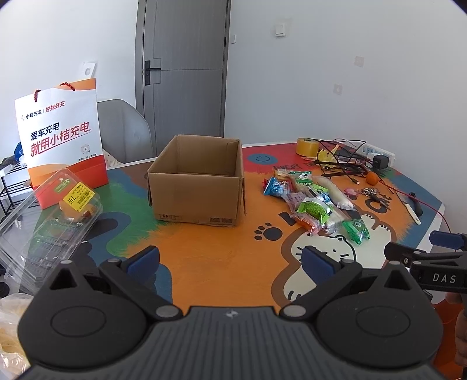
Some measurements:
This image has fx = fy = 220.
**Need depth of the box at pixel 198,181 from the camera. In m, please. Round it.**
0.33 m

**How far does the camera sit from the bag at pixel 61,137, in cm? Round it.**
35 cm

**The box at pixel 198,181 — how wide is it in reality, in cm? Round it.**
15 cm

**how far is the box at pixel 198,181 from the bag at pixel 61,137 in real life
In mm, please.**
336 mm

